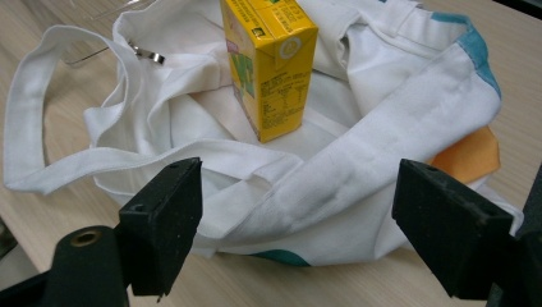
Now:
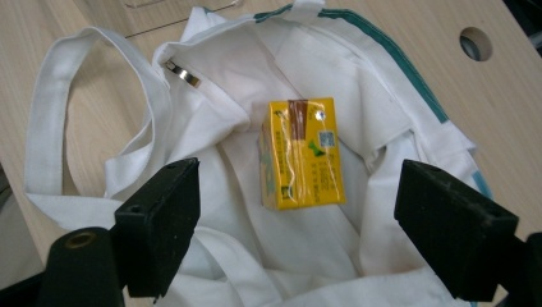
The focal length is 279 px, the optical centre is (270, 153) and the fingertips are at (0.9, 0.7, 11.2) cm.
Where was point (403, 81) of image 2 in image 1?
out of view
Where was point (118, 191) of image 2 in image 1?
[102, 132]
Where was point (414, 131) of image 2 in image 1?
[365, 19]
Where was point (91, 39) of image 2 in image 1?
[57, 52]
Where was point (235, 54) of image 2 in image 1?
[190, 35]
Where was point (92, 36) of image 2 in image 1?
[58, 48]
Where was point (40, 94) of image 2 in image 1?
[13, 110]
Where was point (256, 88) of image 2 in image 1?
[216, 45]
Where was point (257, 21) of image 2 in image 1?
out of view
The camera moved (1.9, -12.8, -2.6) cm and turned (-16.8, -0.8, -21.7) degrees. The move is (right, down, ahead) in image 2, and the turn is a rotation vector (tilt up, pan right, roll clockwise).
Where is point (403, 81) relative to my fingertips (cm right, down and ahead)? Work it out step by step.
Match in image 1: out of view, so can't triangulate
Depth ≈ 23.8 cm
Right of the camera = (x − centre x) × depth / focal length = (403 − 270) × 23.8 / 279 = 11.3 cm
Down from the camera = (y − centre y) × depth / focal length = (81 − 153) × 23.8 / 279 = -6.1 cm
Offset = (right, down, depth) − fingertips = (11.3, -6.1, 23.8) − (0.9, 0.7, 11.2) = (10.4, -6.8, 12.6) cm
Between the fingers? no
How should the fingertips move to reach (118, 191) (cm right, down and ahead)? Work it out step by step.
Match in image 1: (102, 132)
Lens distortion: small
With the camera's turn undone = (102, 132) rotated by (16.8, 0.8, 21.7) degrees = (128, -21)
Parallax in y = -21 − 191 = -212 px
Pixels from centre = -21 − 153 = -174 px
Depth = (focal length × move down − pixels from centre × move ahead) / parallax = (279 × (-12.8) − (-174) × (-2.6)) / (-212) = (-3571.2 − 452.4) / (-212) = -4023.6 / (-212) = 19.0 cm
Right of the camera = (x − centre x) × depth / focal length = (118 − 270) × 19.0 / 279 = -10.4 cm
Down from the camera = (y − centre y) × depth / focal length = (191 − 153) × 19.0 / 279 = 2.6 cm
Offset = (right, down, depth) − fingertips = (-10.4, 2.6, 19.0) − (0.9, 0.7, 11.2) = (-11.3, 1.9, 7.8) cm
Between the fingers? no
